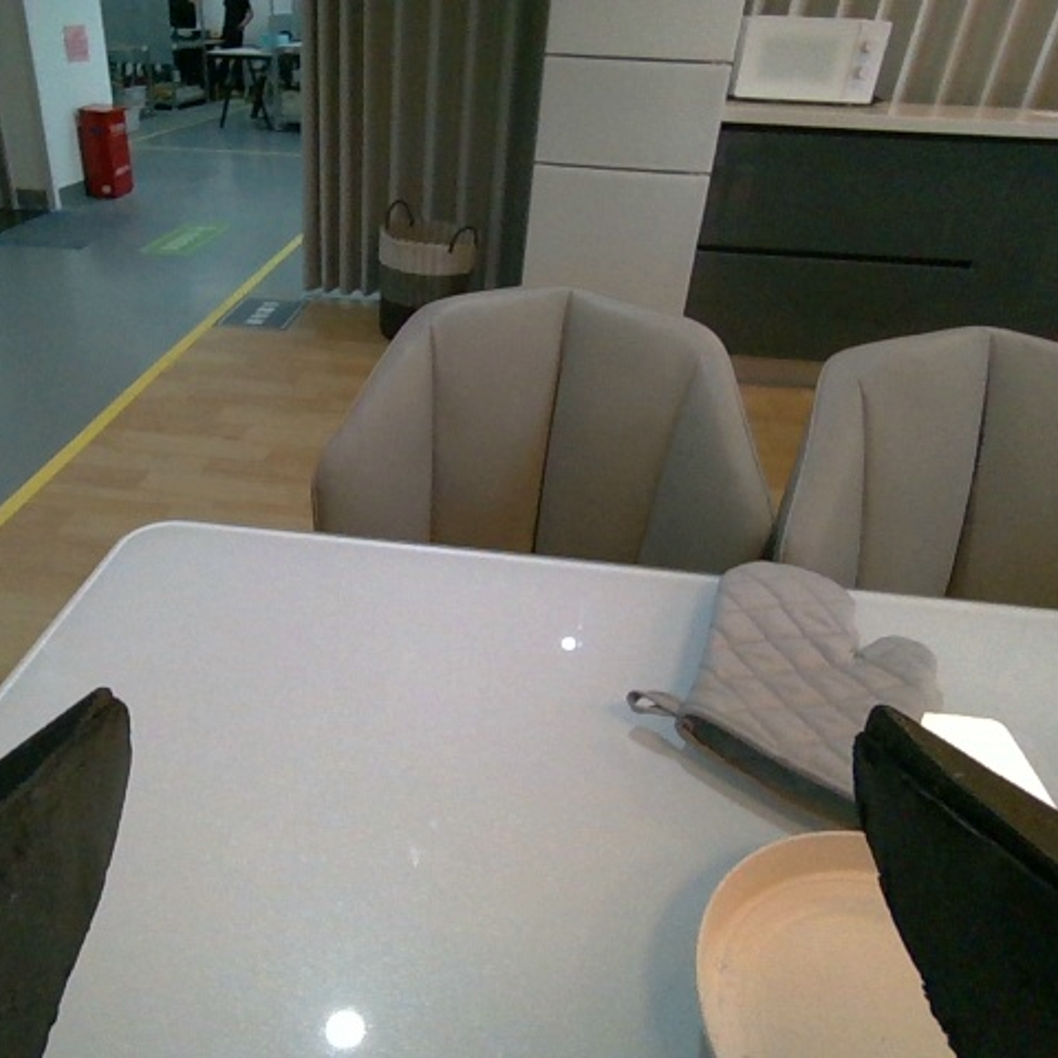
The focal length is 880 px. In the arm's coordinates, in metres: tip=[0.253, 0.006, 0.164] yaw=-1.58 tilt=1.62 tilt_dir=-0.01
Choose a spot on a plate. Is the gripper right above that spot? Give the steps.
Plate: pixel (807, 970)
Where the gripper would land: below the image
Gap right in the image ≈ 0.206 m
Gap up in the image ≈ 0.215 m
Image right, in the arm's axes = (cos(yaw), sin(yaw)) = (cos(-1.58), sin(-1.58)) = (-0.009, -1.000)
Image up, in the arm's axes = (-sin(yaw), cos(yaw)) = (1.000, -0.009)
Move = gap right * image right + gap up * image up = 0.206 * (-0.009, -1.000) + 0.215 * (1.000, -0.009) = (0.213, -0.208) m
Target = tip + move = (0.253, 0.006) + (0.213, -0.208) = (0.466, -0.202) m
Distance to move = sqrt(0.213^2 + (-0.208)^2) = 0.298 m
Lined up (within 0.02 m)? 0.298 >= 0.02, so no
